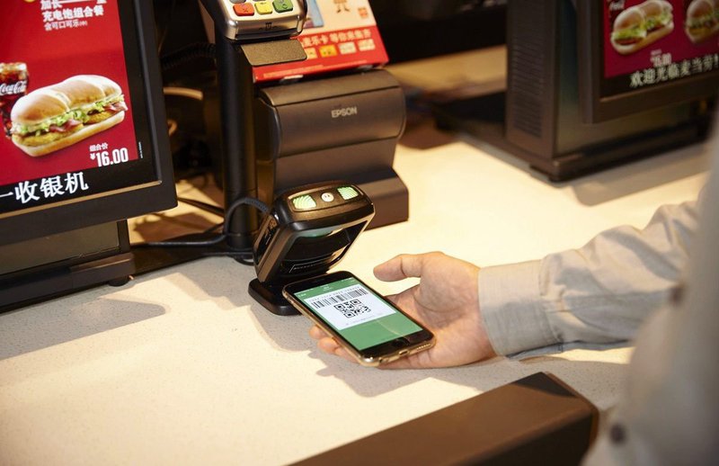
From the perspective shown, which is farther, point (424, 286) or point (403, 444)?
point (424, 286)

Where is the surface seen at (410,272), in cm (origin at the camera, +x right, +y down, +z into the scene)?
(6, 4, 97)

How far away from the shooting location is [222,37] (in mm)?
1002

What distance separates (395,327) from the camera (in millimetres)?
901

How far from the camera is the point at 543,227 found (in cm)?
118

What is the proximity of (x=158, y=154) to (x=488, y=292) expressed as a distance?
39cm

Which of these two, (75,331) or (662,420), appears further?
(75,331)

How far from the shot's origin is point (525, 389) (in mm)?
827

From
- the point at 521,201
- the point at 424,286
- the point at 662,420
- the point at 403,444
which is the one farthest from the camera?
the point at 521,201

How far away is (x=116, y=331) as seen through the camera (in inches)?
37.4

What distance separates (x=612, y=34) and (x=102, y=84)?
71 cm

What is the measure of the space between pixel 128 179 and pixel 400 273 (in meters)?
0.32

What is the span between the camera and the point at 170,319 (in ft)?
3.19

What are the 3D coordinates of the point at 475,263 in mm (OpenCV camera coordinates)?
(146, 38, 1086)

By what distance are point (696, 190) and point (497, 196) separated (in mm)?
299

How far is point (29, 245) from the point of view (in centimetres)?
96

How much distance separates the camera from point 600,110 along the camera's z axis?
1.25m

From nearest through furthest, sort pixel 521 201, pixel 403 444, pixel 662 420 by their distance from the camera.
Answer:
pixel 662 420 < pixel 403 444 < pixel 521 201

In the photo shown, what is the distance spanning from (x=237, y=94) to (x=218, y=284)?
23cm

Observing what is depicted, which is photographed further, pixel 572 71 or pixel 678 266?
pixel 572 71

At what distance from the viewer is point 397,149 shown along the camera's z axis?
1433 mm

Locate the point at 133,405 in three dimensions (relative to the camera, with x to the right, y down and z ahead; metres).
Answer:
(-0.22, 0.17, 0.83)

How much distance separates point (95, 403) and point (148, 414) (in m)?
0.06
